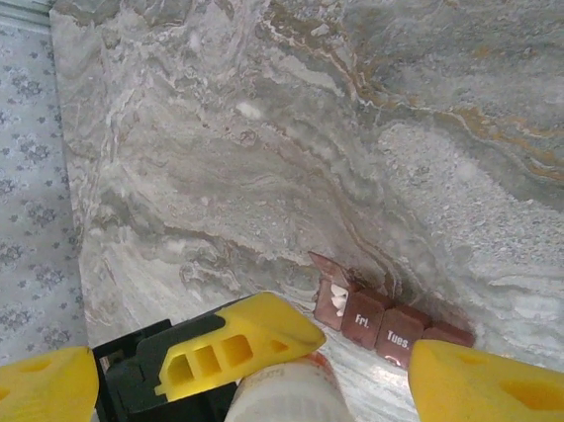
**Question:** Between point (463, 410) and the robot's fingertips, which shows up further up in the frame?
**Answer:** The robot's fingertips.

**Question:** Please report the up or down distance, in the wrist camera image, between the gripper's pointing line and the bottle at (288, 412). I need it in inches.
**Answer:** Down 0.6 in.

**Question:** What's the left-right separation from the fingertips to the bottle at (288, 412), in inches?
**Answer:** Right 0.4 in.

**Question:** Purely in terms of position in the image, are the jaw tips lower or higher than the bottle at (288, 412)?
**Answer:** Higher.

